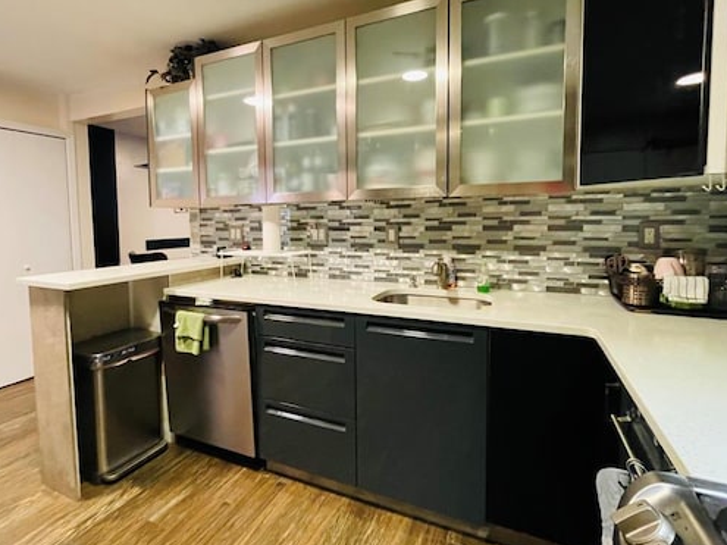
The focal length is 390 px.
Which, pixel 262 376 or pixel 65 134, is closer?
pixel 262 376

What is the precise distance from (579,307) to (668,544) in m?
1.28

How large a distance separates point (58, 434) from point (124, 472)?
378 millimetres

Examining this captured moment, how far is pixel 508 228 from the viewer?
77.9 inches

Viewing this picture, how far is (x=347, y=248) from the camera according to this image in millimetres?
2354

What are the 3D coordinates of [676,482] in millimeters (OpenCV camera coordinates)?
(435, 290, 585)

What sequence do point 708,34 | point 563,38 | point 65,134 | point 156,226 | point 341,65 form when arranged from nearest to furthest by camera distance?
point 708,34, point 563,38, point 341,65, point 65,134, point 156,226

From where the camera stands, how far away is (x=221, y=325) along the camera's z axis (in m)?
1.93

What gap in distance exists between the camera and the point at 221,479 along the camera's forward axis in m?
2.00

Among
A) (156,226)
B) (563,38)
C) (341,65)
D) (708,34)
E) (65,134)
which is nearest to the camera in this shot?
(708,34)

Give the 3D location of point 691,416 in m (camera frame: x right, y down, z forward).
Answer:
(0.61, 0.26, 0.78)

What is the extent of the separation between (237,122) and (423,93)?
1.11 metres

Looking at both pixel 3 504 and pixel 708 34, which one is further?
pixel 3 504

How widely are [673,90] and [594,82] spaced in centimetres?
28

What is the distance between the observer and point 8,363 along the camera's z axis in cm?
297

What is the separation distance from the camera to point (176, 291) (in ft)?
6.76

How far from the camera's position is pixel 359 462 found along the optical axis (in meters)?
1.78

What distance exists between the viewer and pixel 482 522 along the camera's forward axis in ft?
5.26

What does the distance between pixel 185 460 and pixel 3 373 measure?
201 centimetres

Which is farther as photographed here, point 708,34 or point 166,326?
point 166,326

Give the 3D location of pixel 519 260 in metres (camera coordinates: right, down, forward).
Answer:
(0.78, -0.07, 1.98)

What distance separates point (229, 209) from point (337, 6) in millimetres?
1454

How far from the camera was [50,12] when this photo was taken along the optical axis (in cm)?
187
